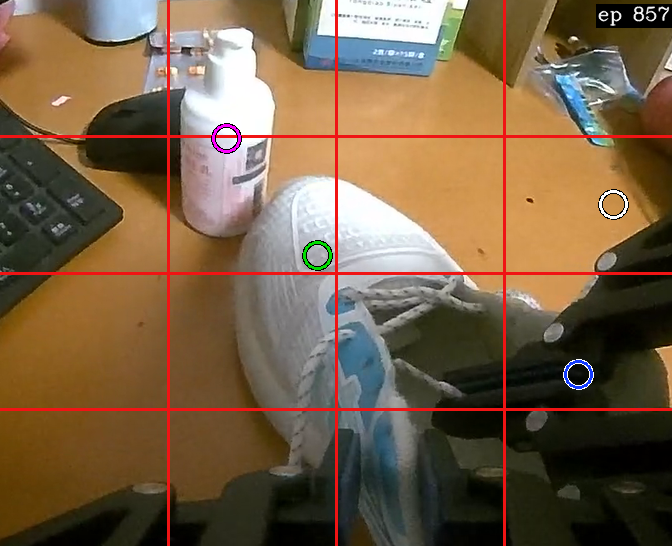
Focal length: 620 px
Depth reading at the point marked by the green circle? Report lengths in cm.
The camera is 24.6 cm from the point marked by the green circle.
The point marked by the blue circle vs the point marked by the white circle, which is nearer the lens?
The point marked by the blue circle, by the look of it.
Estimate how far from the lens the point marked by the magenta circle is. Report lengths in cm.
About 28.0 cm.
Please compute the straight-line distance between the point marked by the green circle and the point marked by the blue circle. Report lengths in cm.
About 11.8 cm.
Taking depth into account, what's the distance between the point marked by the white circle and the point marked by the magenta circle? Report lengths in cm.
~27.5 cm
